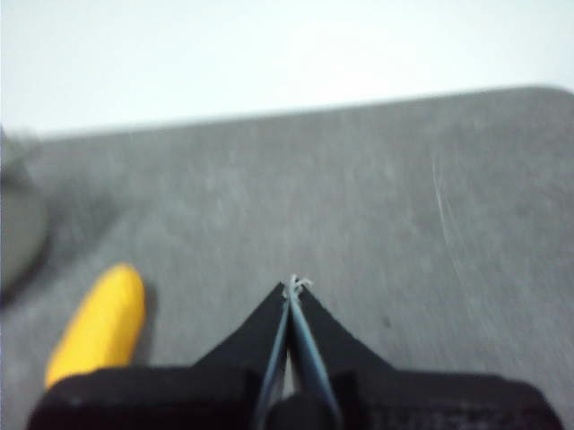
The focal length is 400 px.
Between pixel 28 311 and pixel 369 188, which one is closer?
pixel 28 311

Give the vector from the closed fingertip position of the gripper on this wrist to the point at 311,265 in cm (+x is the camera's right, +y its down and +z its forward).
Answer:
(1.6, 2.0, 22.5)

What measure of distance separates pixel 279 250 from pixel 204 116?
459 millimetres

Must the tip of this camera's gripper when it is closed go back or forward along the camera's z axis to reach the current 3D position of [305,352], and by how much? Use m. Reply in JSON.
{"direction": "back", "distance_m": 0.038}

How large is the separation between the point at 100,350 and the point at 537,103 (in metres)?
0.708

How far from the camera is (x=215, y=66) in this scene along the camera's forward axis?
0.708 m

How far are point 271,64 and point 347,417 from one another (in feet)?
2.306

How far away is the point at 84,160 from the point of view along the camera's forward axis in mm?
652

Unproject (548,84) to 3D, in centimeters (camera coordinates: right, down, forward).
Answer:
(43.7, -22.2, 69.7)

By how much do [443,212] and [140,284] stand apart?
295 mm

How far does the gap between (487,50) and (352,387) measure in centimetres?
74.9

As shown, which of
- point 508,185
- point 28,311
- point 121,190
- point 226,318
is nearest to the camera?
point 226,318

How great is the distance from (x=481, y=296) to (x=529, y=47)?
553 mm

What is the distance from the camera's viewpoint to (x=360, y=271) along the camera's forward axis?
0.344 m

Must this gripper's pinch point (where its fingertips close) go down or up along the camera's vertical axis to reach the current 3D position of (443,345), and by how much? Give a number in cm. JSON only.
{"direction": "down", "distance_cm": 6.2}

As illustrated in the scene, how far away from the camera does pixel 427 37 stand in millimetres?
668

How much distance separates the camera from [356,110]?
0.730 meters

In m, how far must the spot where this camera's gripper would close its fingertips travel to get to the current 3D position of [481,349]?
0.190

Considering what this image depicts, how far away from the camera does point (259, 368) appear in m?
0.079

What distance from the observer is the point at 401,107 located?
0.718 metres

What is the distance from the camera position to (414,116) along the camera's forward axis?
67.2 centimetres

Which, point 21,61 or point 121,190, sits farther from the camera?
point 21,61

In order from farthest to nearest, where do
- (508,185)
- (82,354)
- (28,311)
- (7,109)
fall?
(7,109), (508,185), (28,311), (82,354)

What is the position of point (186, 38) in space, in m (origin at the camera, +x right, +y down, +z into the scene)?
(-0.182, -0.295, 0.684)

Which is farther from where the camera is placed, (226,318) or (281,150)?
(281,150)

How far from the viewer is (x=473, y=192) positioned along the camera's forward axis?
0.437 m

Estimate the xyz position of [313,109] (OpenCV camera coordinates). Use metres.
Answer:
(0.035, -0.190, 0.737)
